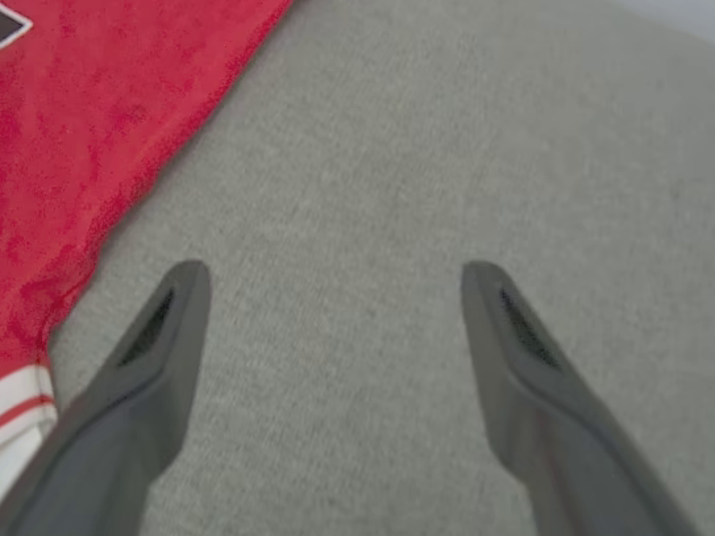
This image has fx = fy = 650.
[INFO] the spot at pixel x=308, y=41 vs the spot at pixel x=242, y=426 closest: spot at pixel x=242, y=426
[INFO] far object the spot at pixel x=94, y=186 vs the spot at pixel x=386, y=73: spot at pixel x=386, y=73
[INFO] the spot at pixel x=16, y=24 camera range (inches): 11.0
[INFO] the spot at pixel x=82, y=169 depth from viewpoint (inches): 10.0
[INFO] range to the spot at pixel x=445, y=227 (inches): 11.1
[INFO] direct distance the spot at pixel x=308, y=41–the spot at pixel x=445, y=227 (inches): 4.6
